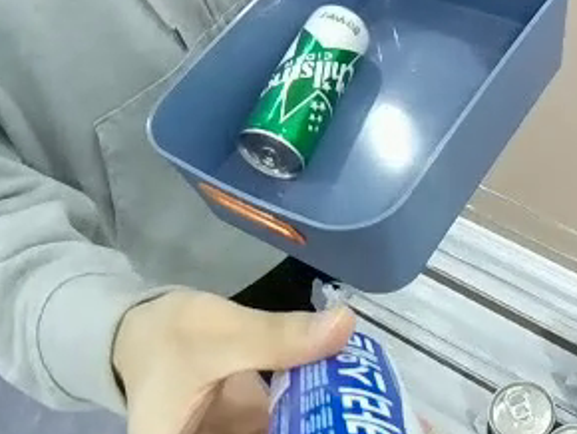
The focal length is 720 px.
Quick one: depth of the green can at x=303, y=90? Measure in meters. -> 0.499 meters, roughly.
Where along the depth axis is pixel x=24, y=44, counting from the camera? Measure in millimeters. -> It's roughly 491 millimeters from the lens.
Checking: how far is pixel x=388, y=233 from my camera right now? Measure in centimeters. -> 39.5 centimeters.
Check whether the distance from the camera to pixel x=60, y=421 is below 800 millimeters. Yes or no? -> No.
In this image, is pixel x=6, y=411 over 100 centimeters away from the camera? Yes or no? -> Yes.
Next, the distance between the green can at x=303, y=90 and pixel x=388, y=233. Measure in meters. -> Looks like 0.151 meters.
